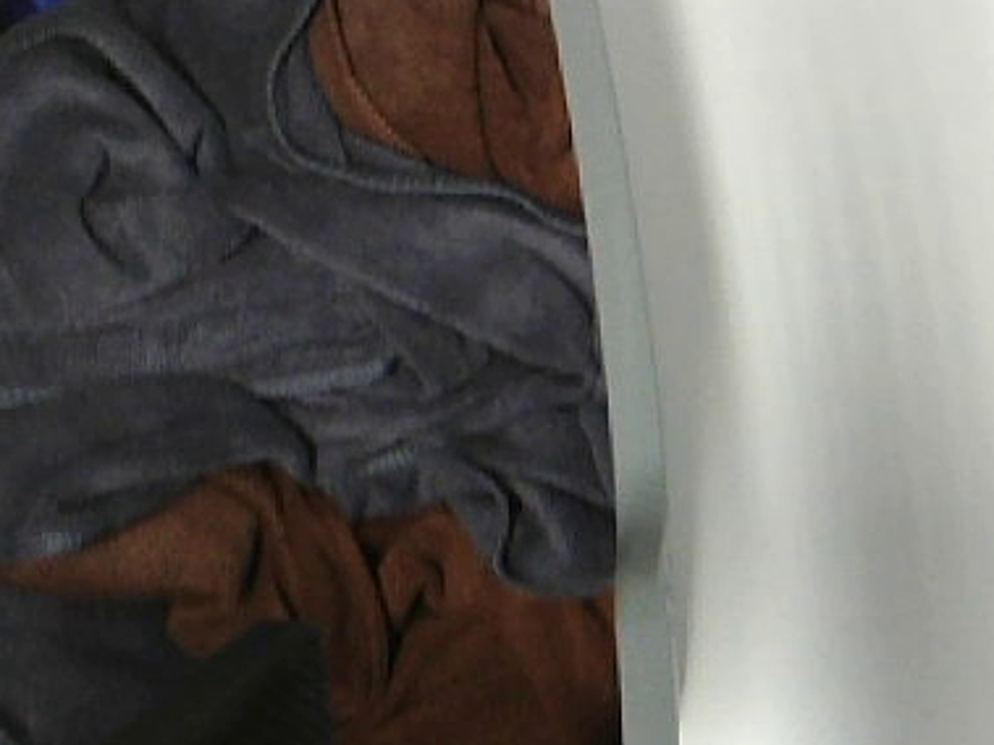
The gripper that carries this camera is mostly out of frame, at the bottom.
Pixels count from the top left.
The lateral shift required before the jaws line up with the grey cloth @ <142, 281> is 15.4cm left.
